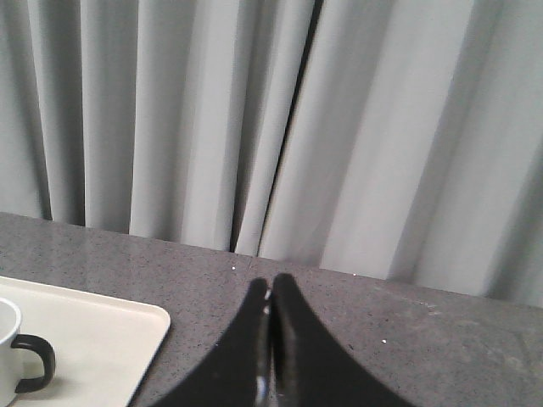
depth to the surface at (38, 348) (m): 0.416
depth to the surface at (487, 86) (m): 0.653
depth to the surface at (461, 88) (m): 0.633
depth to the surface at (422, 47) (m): 0.619
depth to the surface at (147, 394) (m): 0.455
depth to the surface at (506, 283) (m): 0.760
